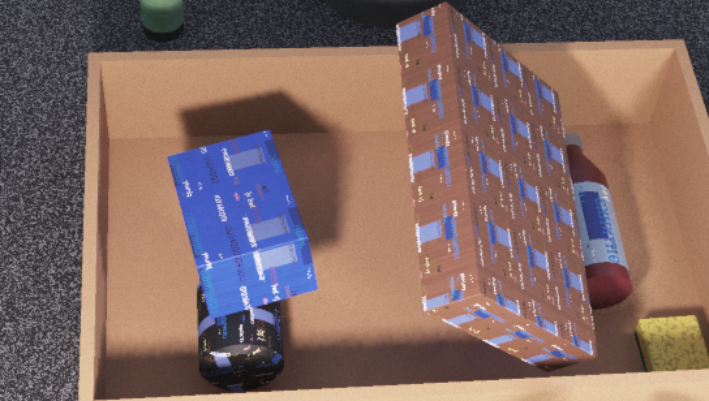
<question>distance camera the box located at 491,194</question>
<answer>1.17 meters.</answer>
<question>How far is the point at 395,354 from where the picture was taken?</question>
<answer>1.34 meters.</answer>
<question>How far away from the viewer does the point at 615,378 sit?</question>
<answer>1.21 meters.</answer>
